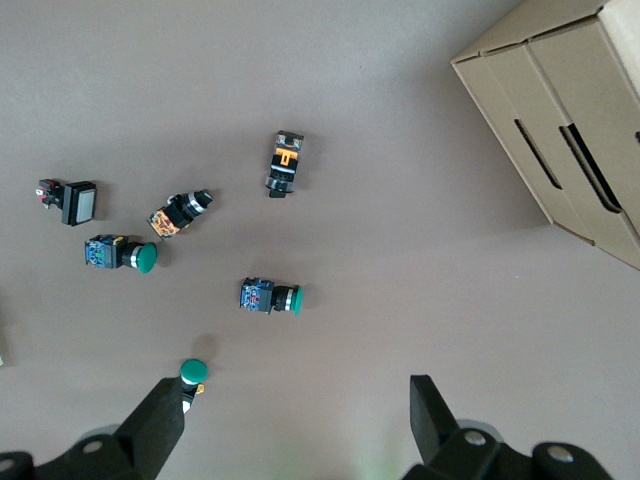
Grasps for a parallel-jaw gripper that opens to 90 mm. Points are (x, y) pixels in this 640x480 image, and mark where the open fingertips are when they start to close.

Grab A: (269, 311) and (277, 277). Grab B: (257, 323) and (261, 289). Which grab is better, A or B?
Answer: A

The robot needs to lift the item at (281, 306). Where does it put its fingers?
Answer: [[273, 269], [274, 317]]

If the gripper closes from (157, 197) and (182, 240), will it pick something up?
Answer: Yes

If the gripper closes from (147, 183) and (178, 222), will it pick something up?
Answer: No

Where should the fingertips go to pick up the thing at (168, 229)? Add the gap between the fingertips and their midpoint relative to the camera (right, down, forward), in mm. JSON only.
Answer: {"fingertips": [[166, 189], [199, 226]], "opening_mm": 59, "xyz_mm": [-173, -41, 479]}

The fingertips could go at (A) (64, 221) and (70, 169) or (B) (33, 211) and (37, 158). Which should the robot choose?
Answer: A

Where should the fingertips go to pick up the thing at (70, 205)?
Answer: [[64, 228], [71, 162]]

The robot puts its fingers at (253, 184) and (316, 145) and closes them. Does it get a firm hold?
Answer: Yes

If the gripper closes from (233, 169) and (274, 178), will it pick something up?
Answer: No

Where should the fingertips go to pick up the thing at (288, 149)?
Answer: [[264, 161], [306, 170]]

